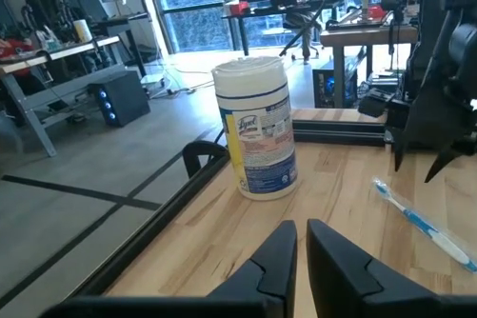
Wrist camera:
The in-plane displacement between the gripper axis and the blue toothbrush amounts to 194 mm right and 151 mm down.
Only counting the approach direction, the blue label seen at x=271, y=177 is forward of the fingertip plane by 357 mm.
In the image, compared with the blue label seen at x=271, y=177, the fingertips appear lower.
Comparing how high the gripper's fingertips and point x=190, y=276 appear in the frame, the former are higher.
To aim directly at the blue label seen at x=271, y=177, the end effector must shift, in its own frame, down.
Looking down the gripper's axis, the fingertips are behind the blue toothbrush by 242 mm.
